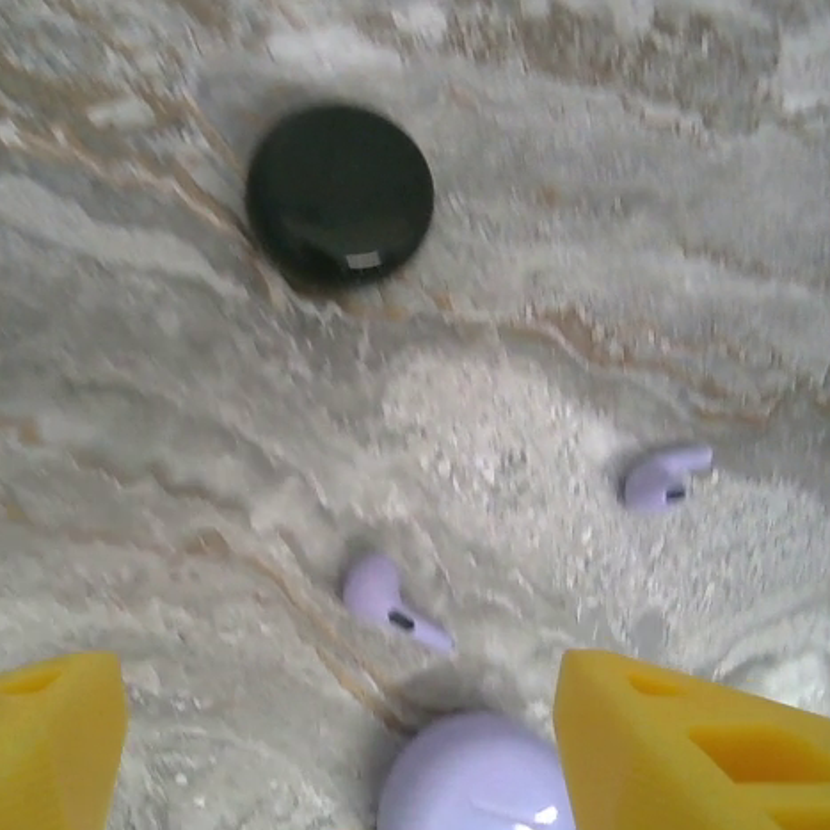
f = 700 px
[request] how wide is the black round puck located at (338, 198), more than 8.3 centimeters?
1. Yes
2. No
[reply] 2. No
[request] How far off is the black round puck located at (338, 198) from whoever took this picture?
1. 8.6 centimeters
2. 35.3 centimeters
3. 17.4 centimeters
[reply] 3. 17.4 centimeters
